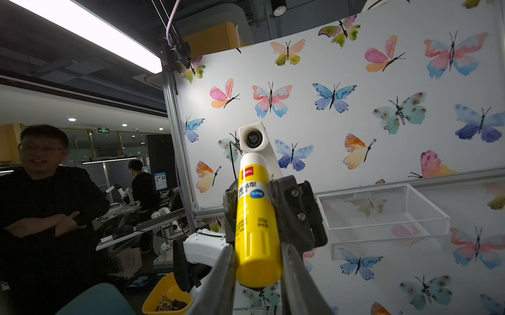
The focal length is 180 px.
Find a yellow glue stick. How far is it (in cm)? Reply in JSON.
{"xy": [256, 234], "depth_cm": 9.4}
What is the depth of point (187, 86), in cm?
67.4
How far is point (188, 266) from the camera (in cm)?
37.9
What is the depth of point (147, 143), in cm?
72.4
